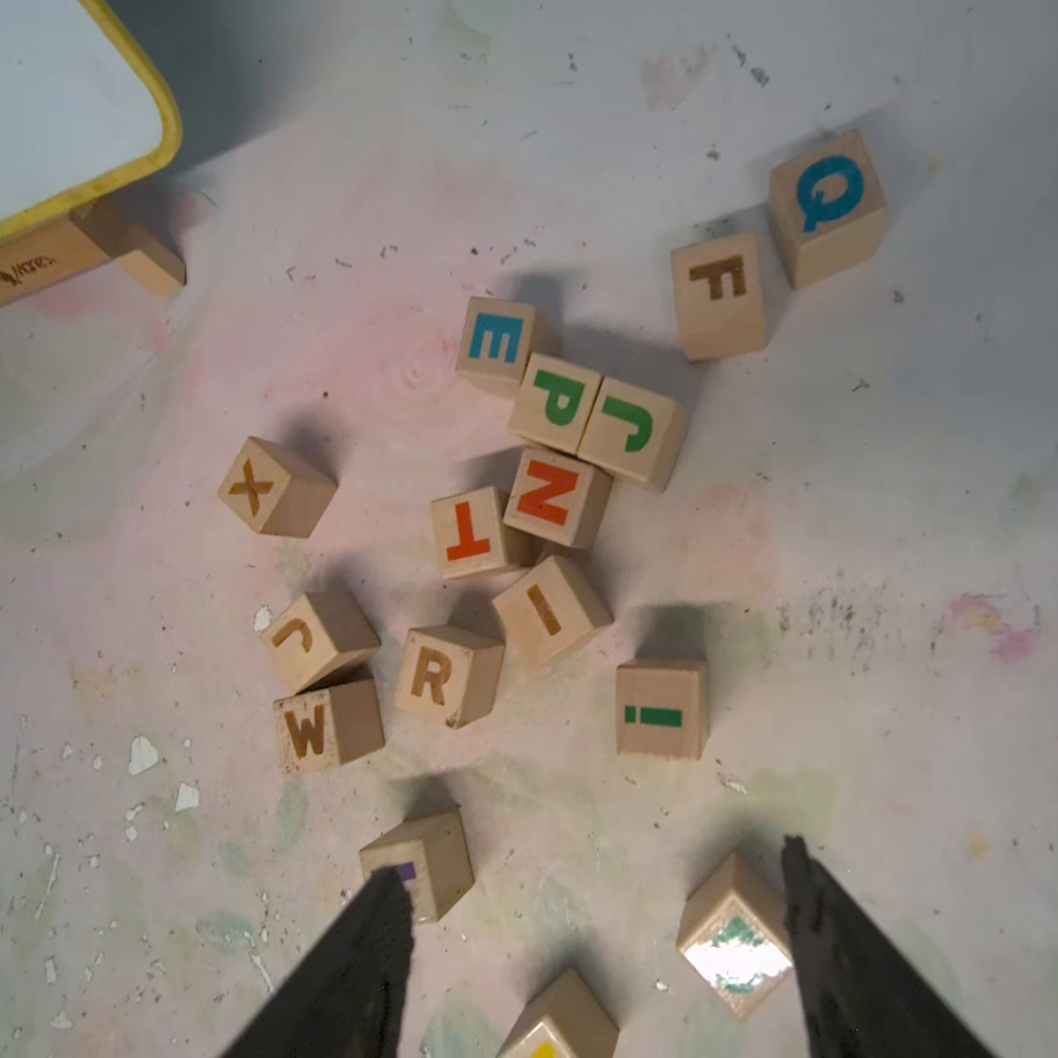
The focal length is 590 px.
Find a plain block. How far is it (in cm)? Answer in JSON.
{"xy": [448, 674], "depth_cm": 23.1}
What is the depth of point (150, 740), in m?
0.31
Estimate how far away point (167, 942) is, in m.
0.30
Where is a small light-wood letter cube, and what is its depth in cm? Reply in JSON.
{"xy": [425, 850], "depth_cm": 23.2}
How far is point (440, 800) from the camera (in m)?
0.26
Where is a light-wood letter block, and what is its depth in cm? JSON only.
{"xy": [278, 490], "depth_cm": 25.9}
